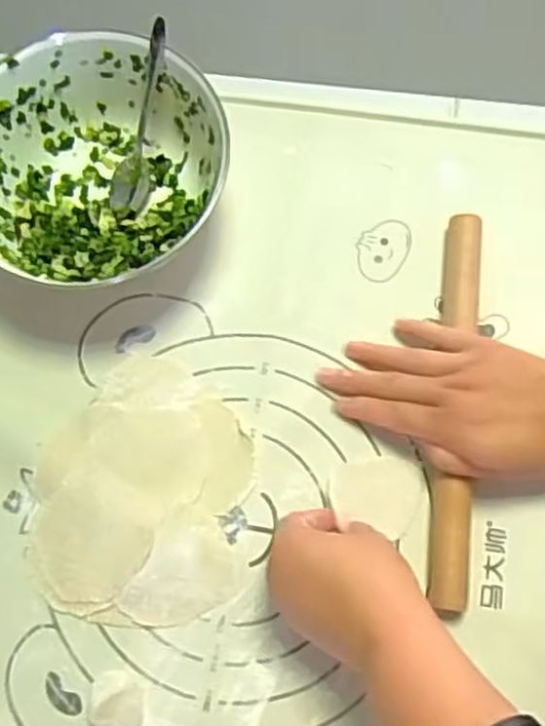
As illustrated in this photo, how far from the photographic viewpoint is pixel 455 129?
1.987 ft

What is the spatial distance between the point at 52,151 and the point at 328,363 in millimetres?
287

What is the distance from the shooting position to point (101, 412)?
1.825 feet

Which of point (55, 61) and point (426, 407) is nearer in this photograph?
point (426, 407)

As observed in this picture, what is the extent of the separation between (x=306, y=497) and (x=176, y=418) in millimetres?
112

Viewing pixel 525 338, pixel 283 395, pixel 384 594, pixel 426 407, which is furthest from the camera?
pixel 525 338

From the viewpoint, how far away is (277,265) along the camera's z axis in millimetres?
583

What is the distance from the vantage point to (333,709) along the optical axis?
0.497 meters

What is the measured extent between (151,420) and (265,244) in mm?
163

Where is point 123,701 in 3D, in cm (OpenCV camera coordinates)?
(-10.0, 22.7, 50.3)

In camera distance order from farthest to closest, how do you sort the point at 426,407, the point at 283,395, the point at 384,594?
1. the point at 283,395
2. the point at 426,407
3. the point at 384,594

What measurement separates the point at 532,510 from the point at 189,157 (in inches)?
14.71

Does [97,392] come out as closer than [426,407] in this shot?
No

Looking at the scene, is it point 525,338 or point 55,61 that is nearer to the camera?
point 55,61

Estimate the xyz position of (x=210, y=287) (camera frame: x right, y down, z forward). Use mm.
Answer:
(-48, -59, 580)

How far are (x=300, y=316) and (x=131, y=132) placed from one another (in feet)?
0.691

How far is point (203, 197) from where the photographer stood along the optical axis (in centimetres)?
57.7

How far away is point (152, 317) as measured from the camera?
0.578 m

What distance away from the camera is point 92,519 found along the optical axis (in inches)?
20.92

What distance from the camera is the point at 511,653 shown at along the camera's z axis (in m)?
0.500

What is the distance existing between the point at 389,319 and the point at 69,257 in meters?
0.243

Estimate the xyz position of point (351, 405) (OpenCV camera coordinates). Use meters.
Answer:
(0.057, 0.031, 0.534)

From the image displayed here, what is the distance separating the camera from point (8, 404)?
0.568 meters
